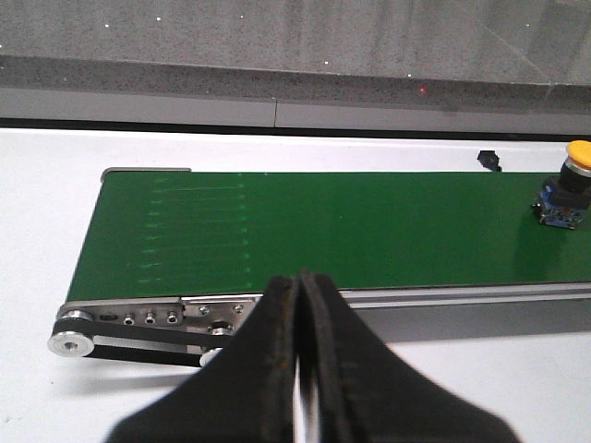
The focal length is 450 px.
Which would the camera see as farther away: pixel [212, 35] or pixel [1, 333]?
pixel [212, 35]
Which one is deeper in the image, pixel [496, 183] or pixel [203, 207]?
pixel [496, 183]
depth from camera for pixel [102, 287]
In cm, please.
31.9
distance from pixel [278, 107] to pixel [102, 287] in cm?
36.0
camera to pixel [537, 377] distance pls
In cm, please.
37.2
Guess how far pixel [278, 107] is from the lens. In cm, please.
60.6
